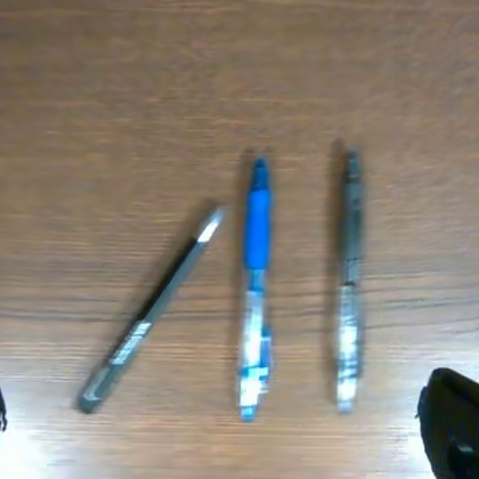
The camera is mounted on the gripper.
Operator: Is pulling the blue pen at (253, 374) to the left in the photo a way to move it away from the black pen at (93, 394)?
Robot: no
Operator: To push the black pen at (93, 394) toward the blue pen at (253, 374), which side of the black pen at (93, 394) does my hand go on, left or right, from the camera's view?
Robot: left
